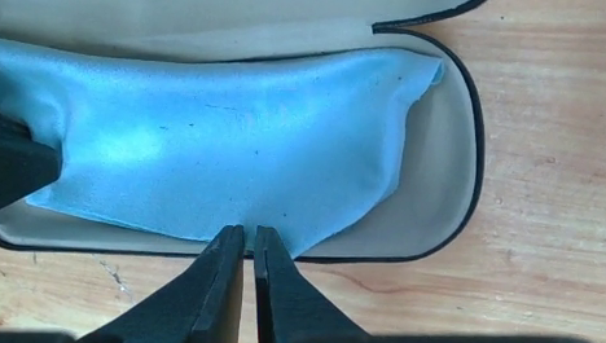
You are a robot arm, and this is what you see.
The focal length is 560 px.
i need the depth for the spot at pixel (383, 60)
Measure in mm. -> 147 millimetres
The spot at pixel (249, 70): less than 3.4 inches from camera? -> no
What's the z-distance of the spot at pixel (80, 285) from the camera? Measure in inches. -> 8.1 inches
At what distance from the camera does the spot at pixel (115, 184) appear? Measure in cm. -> 17.1 centimetres
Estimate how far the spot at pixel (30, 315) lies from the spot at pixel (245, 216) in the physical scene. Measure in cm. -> 11.6 centimetres
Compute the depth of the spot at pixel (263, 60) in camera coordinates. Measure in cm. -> 15.4 centimetres
